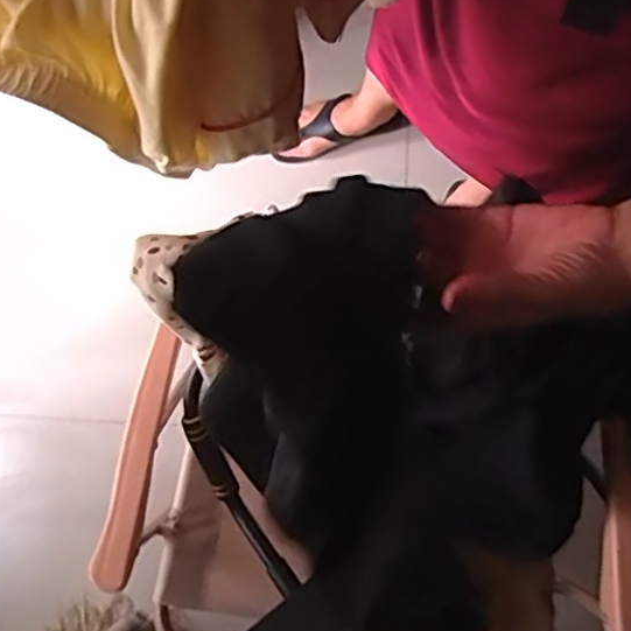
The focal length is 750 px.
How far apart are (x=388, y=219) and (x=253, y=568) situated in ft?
1.975

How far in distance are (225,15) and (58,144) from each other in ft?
3.678

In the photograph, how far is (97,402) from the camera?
1.403 m

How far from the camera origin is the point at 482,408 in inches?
25.05

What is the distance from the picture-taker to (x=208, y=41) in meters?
0.437

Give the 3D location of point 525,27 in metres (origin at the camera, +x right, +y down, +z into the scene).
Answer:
(0.158, -0.218, 0.543)

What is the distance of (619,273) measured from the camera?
1.327 ft

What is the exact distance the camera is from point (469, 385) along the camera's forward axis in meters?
0.613

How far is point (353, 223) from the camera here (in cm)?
43.7

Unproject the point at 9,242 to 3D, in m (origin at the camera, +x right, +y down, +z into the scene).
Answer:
(-0.575, -0.144, 1.396)

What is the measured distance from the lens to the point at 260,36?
0.435 m

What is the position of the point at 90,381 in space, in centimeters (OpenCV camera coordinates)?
(-42.1, 11.8, 141.2)

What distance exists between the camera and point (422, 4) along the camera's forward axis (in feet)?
2.389

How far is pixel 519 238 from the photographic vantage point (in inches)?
17.15

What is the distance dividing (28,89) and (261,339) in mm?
209

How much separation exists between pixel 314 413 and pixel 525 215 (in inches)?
7.34
